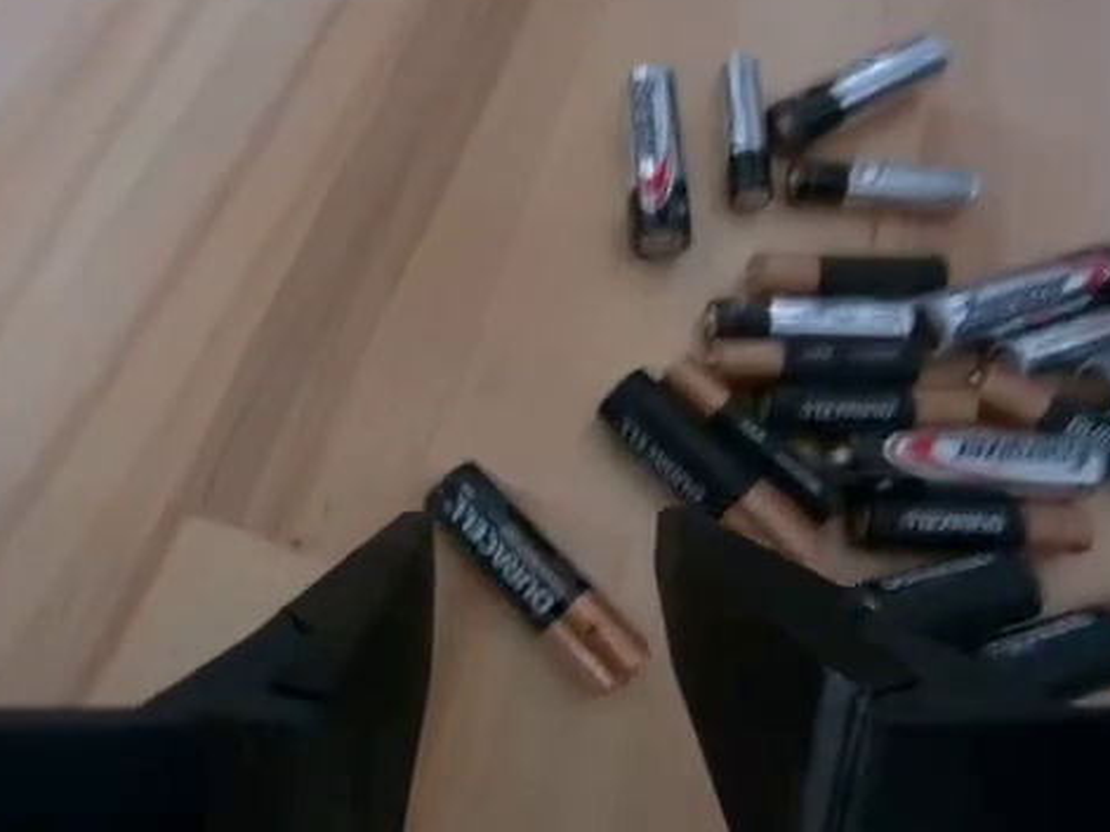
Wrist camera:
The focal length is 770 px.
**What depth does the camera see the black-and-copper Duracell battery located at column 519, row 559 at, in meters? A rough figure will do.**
0.14

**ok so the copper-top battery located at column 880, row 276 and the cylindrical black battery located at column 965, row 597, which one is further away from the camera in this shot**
copper-top battery

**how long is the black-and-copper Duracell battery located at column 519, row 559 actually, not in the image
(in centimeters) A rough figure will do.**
5

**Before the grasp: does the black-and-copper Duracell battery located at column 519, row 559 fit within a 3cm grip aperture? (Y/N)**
Y.

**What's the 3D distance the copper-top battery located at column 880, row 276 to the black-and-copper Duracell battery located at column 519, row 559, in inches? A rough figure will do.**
4

